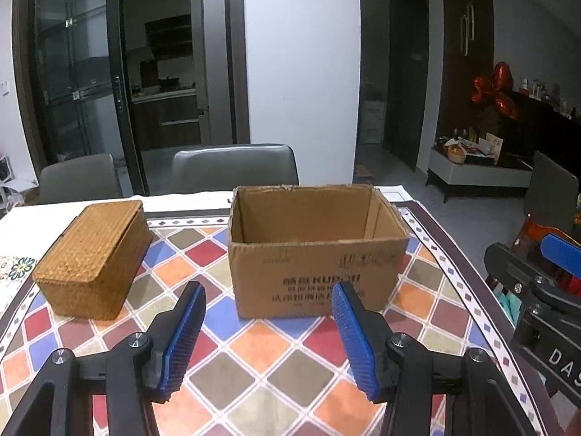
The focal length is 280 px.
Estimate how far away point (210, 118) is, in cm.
160.6
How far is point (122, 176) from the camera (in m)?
1.658
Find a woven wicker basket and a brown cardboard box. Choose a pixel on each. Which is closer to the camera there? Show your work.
Woven wicker basket: pixel (85, 276), depth ≈ 34.7 cm
Brown cardboard box: pixel (358, 225), depth ≈ 47.7 cm
Compare the depths: 34.7 < 47.7
Answer: woven wicker basket
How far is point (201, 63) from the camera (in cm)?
143.5
